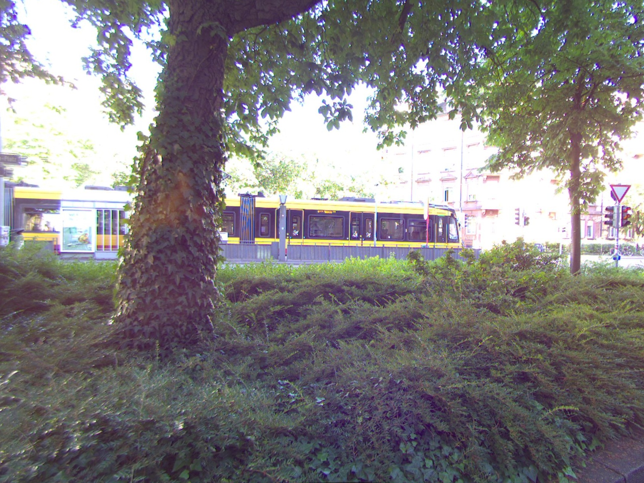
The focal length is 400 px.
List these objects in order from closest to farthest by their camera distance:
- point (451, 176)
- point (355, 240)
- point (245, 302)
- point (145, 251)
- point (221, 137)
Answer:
point (145, 251) → point (221, 137) → point (245, 302) → point (355, 240) → point (451, 176)

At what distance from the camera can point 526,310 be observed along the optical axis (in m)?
4.77

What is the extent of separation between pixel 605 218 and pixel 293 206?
14682 mm

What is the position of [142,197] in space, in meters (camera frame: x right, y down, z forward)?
(-1.48, -0.35, 3.40)

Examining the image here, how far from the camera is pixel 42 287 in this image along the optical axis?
15.9 feet

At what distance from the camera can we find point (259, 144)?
7.32 meters

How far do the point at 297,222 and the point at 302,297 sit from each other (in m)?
19.4

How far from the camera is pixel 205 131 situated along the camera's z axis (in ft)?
11.8

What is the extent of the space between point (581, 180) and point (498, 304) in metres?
6.45

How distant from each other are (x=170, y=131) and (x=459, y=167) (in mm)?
46726

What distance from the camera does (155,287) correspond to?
3.40 m

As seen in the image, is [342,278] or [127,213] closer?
[127,213]

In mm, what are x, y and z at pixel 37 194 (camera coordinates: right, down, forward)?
(-13578, -2145, 19978)

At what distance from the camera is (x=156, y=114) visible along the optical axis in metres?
3.45

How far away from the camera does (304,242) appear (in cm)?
1988

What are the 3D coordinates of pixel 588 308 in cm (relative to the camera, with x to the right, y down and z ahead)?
(302, 73, 430)

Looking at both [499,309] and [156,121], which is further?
[499,309]

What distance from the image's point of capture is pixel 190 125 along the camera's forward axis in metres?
3.56

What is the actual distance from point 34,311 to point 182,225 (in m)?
2.04

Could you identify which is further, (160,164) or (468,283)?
(468,283)

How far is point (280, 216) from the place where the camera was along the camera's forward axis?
1962 centimetres

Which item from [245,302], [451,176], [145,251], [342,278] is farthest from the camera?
[451,176]

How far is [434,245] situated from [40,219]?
787 inches
